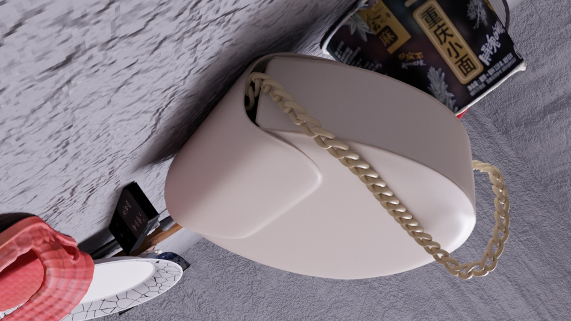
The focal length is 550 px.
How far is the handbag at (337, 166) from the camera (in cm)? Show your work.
Opposite edges: (178, 151), (506, 240)
True size ≈ 25.5 cm
Size in the image = sqrt((506 - 178)^2 + (240 - 151)^2) = 340 px
Distance = focal length * true size / size in the image = 550 * 25.5 / 340 = 41.2 cm
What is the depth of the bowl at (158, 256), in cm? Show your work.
Opposite edges: (118, 313), (189, 262)
True size ≈ 12.0 cm
Size in the image = sqrt((189 - 118)^2 + (313 - 262)^2) = 87 px
Distance = focal length * true size / size in the image = 550 * 12.0 / 87 = 75.9 cm
